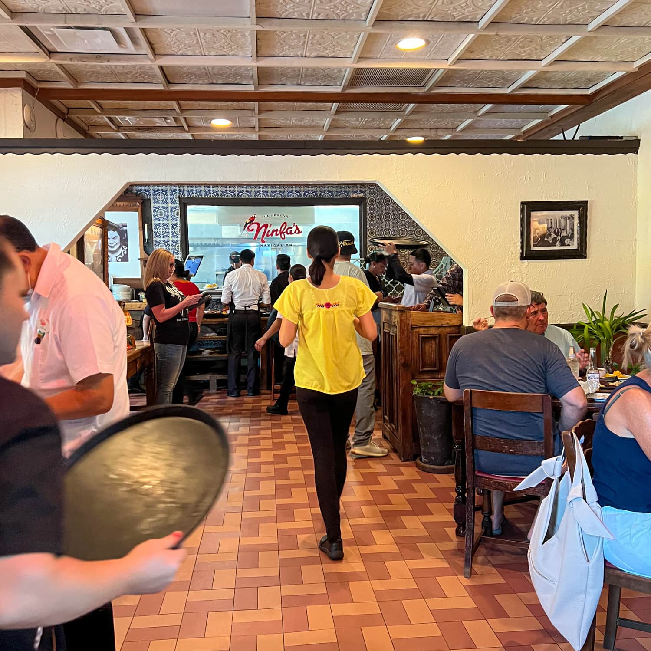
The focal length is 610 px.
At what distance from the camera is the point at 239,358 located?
300 inches

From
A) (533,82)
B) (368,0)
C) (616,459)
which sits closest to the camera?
(616,459)

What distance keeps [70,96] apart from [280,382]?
4090 millimetres

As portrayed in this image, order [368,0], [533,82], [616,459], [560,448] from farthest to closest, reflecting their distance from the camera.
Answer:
1. [533,82]
2. [368,0]
3. [560,448]
4. [616,459]

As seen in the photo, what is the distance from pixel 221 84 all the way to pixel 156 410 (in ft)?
18.6

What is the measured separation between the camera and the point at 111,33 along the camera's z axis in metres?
4.63

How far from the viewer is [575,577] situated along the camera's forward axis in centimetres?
211

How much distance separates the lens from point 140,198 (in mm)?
9719

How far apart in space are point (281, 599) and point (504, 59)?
480cm

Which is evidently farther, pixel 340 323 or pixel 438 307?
pixel 438 307

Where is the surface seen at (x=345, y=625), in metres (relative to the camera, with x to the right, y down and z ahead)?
(0.08, 1.25, 2.54)

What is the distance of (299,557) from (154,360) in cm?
325

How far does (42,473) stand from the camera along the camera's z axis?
0.74 metres

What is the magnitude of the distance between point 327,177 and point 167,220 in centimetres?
545

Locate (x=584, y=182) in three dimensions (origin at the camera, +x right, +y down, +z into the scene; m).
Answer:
(2.23, -1.23, 5.22)

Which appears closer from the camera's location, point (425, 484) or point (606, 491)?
point (606, 491)

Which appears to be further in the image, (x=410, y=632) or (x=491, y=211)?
(x=491, y=211)

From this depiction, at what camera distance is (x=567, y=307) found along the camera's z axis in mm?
5289

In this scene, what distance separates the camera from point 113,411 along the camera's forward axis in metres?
1.91

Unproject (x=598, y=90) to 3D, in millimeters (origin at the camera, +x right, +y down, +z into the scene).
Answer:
(2756, -2366, 6117)

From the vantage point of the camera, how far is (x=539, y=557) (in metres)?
2.27

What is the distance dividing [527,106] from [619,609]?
5.83 metres

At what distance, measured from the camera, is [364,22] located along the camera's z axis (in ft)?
14.8
